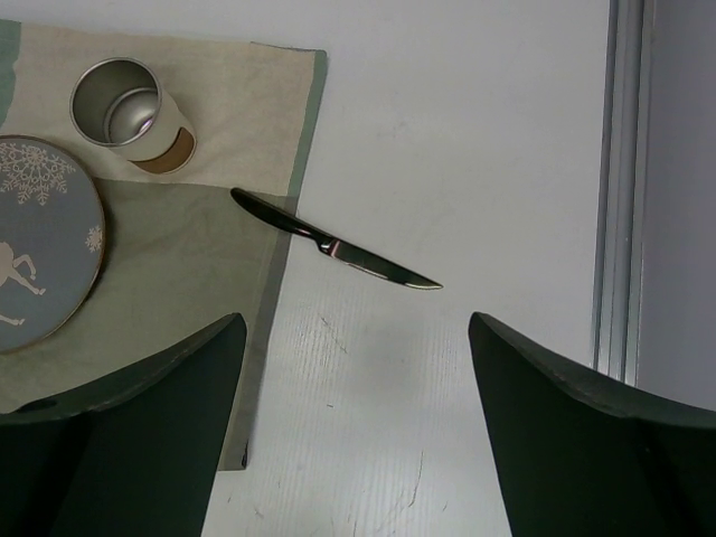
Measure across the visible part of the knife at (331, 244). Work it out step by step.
Physical size ≈ 20.1 cm
Opposite edges: (231, 196), (424, 289)
Apparent size = √((424 − 231)² + (289 − 196)²) = 214 px
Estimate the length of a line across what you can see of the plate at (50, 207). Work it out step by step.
Physical size ≈ 18.1 cm
Opposite edges: (52, 144), (52, 331)
Apparent size = 331 − 144 = 187 px
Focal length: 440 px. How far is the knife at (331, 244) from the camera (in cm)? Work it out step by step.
Distance from the camera = focal length × physical size ÷ apparent size = 440 × 20.1 ÷ 214 = 41.3 cm
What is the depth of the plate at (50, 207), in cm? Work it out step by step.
Distance from the camera = focal length × physical size ÷ apparent size = 440 × 18.1 ÷ 187 = 42.6 cm
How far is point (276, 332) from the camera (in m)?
0.399
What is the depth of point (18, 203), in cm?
42.7
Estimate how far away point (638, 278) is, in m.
0.415
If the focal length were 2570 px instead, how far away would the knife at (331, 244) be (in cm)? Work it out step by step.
Distance from the camera = focal length × physical size ÷ apparent size = 2570 × 20.1 ÷ 214 = 241.4 cm
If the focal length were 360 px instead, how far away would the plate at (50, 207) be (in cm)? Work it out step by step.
Distance from the camera = focal length × physical size ÷ apparent size = 360 × 18.1 ÷ 187 = 34.8 cm
